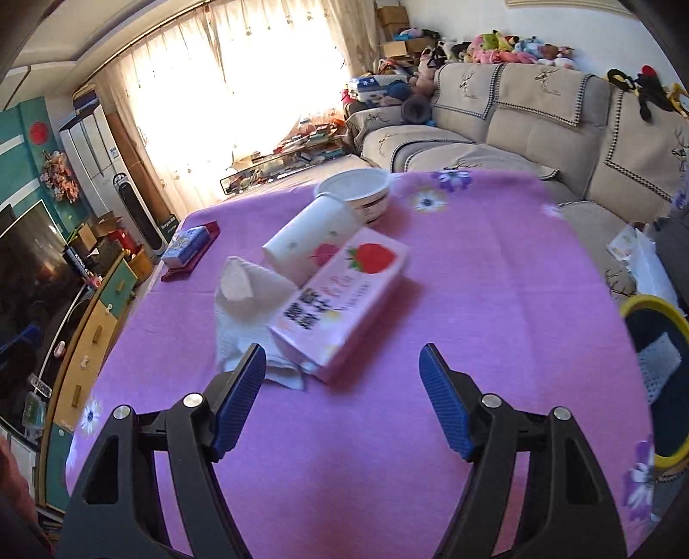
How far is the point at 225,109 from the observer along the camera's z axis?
6.594 ft

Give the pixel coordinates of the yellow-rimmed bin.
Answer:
(659, 366)

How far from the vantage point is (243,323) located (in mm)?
209

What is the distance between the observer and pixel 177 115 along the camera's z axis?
73.99 inches

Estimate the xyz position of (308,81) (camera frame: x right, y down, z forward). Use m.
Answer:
(-0.333, -1.978, 2.047)

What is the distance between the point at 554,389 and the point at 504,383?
4.1 cm

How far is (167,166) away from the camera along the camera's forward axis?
2162mm

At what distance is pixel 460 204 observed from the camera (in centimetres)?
30.4

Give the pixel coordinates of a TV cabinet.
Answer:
(86,336)

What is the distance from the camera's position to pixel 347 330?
16.8 cm

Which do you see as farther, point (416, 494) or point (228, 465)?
point (228, 465)

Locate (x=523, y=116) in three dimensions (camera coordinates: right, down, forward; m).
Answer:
(0.922, -0.835, 0.904)

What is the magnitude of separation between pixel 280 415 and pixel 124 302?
2192 mm

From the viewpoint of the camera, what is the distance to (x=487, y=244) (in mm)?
244

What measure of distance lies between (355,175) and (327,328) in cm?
22.7

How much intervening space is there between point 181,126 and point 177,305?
2.704m

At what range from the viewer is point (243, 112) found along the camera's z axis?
2.090 m

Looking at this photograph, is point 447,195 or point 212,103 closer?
point 447,195

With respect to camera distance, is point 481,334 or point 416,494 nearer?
point 416,494
